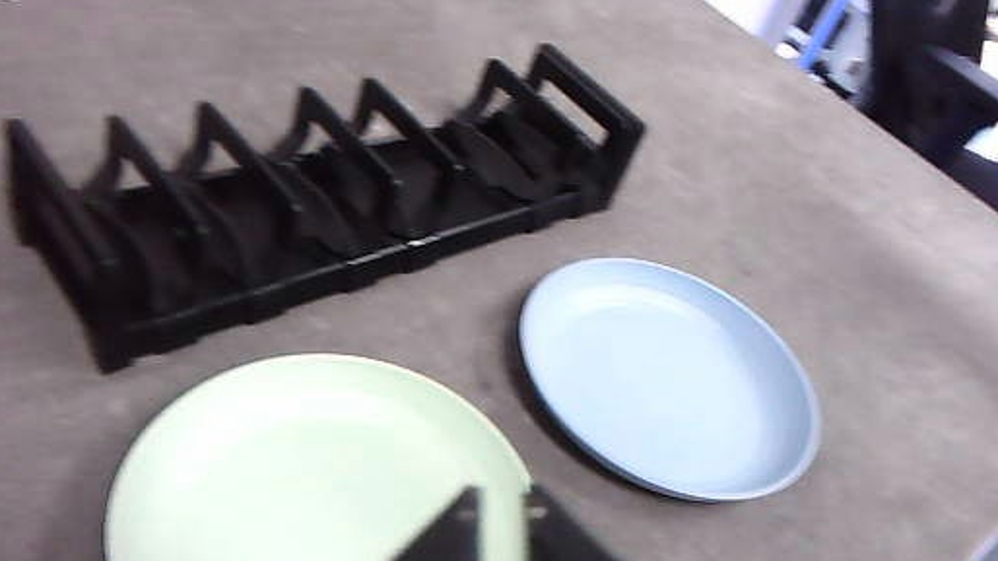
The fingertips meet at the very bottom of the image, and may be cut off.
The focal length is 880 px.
Would you say the green plate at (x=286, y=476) is left or right of the gripper?
a: left
b: right
Answer: a
Where's the black plate rack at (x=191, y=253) relative to the claw, left or right?
a: right
b: left
Answer: b
How far in front of the end effector tip, along its axis, is the green plate?
a: 206 millimetres
b: 146 millimetres
c: 103 millimetres
d: 291 millimetres
Answer: d
Tell me the distance between the camera and the black plate rack.
a: 459 millimetres
b: 953 millimetres
c: 1982 millimetres
Answer: a
